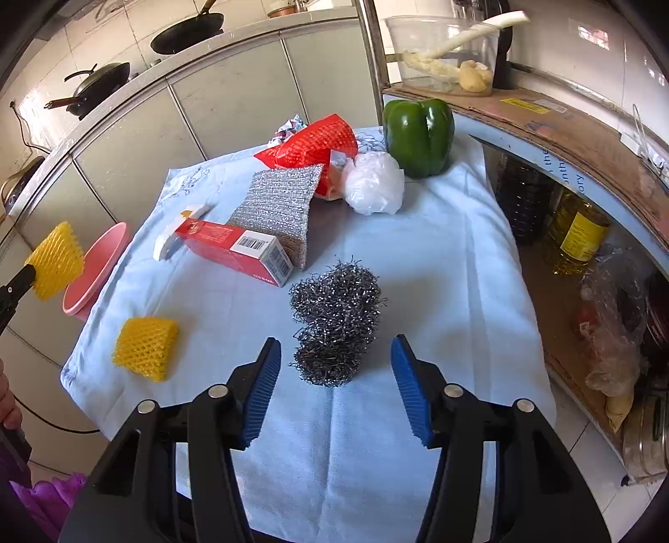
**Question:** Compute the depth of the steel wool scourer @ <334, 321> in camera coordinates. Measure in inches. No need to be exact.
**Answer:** 5in.

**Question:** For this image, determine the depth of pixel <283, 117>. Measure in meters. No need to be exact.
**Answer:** 0.77m.

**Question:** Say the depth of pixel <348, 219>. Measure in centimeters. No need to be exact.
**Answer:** 23cm.

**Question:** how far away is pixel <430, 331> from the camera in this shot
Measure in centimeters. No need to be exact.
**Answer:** 15cm.

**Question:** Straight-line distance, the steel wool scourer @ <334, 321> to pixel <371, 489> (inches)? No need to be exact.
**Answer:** 4in.

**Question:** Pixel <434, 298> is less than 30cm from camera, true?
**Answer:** Yes.

